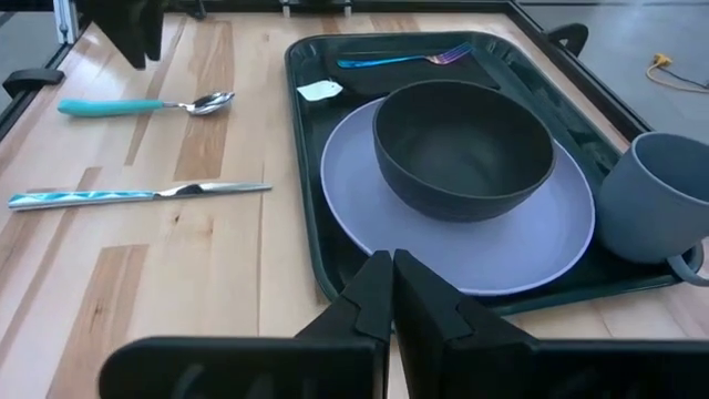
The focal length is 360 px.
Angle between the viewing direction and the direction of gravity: 41°
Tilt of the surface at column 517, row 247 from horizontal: 8°
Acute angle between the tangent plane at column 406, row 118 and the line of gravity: 28°
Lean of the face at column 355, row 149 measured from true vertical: 61°
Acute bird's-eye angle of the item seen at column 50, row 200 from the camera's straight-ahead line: 77°
